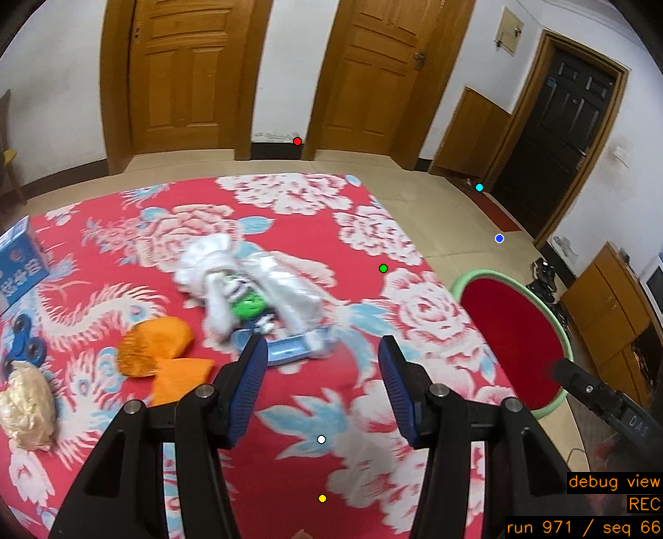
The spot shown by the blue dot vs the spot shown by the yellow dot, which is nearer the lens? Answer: spot shown by the yellow dot
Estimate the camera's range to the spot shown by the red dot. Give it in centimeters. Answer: 156.8
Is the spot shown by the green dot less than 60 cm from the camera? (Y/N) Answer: Y
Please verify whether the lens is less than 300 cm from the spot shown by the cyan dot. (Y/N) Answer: Y
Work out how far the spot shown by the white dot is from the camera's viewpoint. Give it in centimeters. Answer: 14.4
